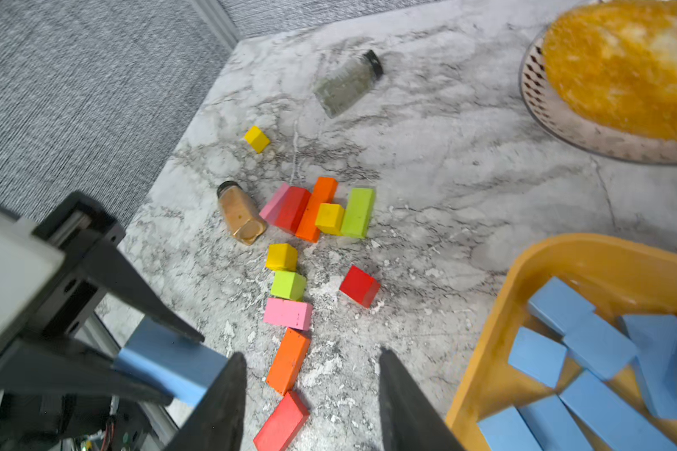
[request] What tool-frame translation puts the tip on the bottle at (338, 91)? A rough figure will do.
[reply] Roughly 4 cm right, 4 cm up and 42 cm forward.
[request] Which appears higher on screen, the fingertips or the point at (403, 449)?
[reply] In the picture, the fingertips appear higher than the point at (403, 449).
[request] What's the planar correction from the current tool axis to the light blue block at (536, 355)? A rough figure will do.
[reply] To line the gripper up with the light blue block at (536, 355) in its own frame, it should move 17 cm right and 10 cm down.
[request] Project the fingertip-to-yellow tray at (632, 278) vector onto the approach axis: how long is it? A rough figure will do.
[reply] The yellow tray: 11 cm.
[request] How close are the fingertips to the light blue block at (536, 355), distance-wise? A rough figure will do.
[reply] 21 cm in a straight line.
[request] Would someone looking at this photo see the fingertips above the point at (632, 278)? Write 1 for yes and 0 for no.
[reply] 0.
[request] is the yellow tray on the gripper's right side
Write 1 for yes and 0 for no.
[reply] 1
